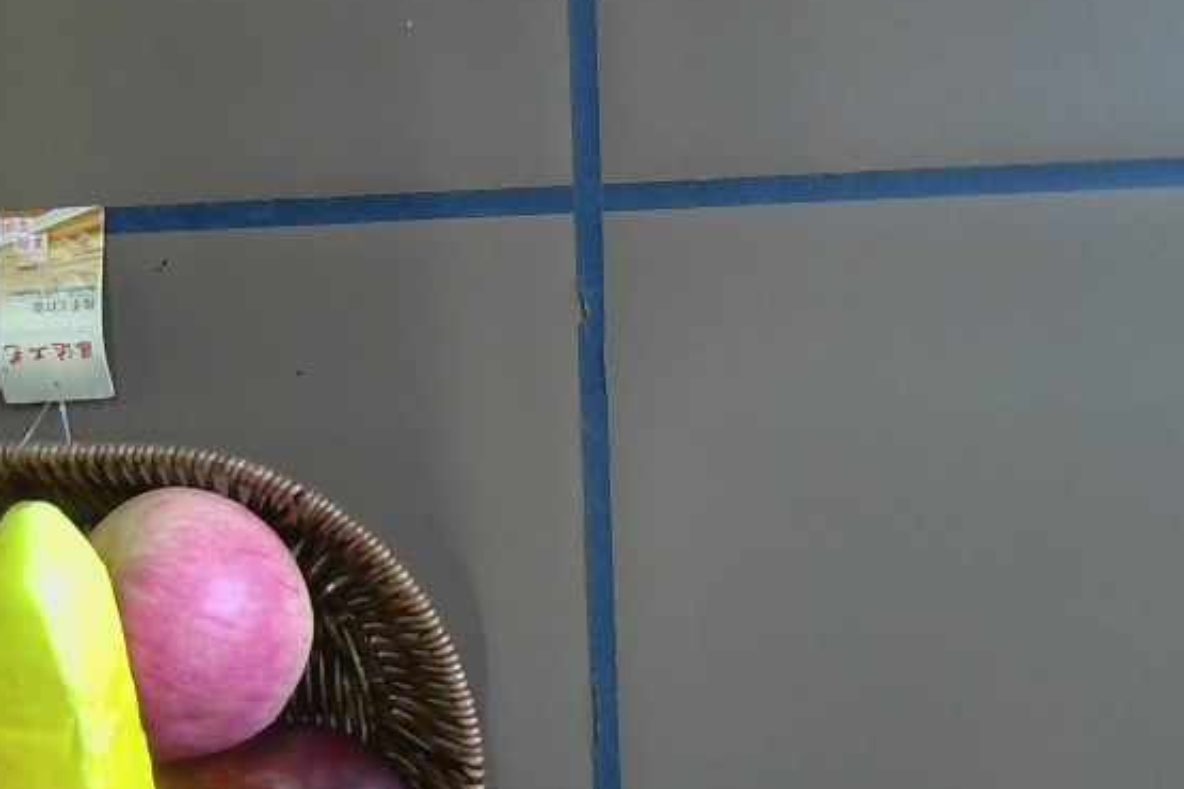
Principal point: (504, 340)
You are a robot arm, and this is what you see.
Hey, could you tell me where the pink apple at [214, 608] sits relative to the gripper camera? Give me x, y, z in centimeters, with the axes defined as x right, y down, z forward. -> (-8.5, 7.9, 28.9)
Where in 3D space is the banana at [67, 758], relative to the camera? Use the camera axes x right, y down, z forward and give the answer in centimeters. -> (-11.2, 10.8, 25.3)
